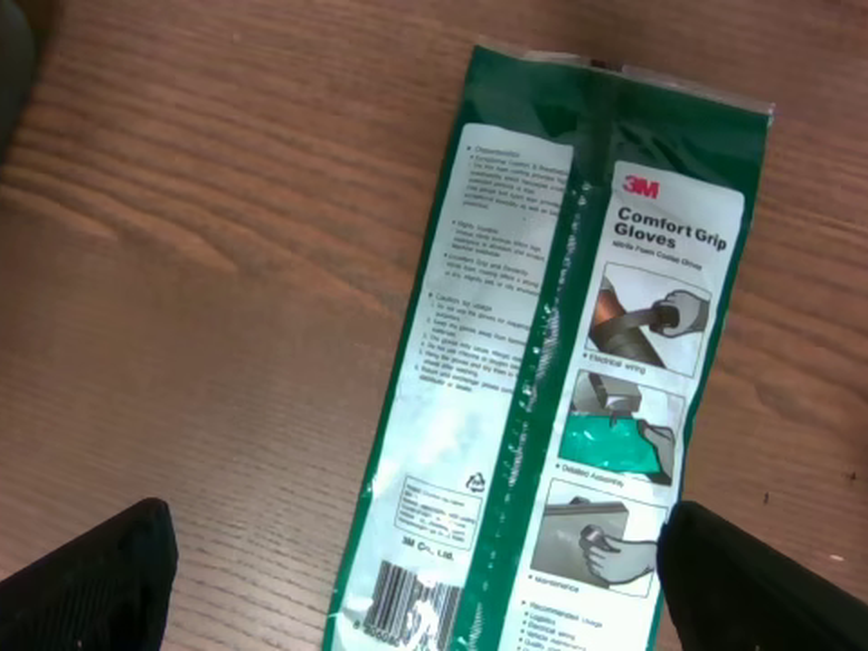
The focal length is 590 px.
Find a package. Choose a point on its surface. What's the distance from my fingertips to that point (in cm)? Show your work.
Where the fingertips would meet: pixel (406, 534), depth ≈ 9.5 cm
Package: pixel (601, 174), depth ≈ 25.6 cm
Ahead = object depth - fingertip depth = 25.6 - 9.5 = 16.1 cm
Right of the fingertips ≈ 8.4 cm
Down from the fingertips ≈ -10.0 cm
Distance = √(ahead² + right² + down²) = √(16.1² + 8.4² + (-10.0)²) = 20.7 cm
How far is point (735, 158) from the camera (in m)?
0.262
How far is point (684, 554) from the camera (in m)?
0.088
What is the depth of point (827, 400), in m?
0.257
